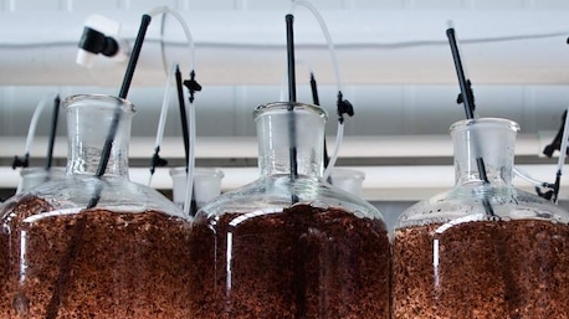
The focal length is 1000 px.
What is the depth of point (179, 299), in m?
1.052
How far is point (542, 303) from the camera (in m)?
1.043
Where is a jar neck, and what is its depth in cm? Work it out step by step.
Location: (98, 137)
Edges: (96, 96), (102, 179)
Size in pixels = sqrt((102 - 96)^2 + (179 - 96)^2) = 83 px
Actual size ≈ 8.9 cm
Depth = focal length * actual size / size in pixels = 1000 * 8.9 / 83 = 107.2 cm
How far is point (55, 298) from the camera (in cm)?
98.6
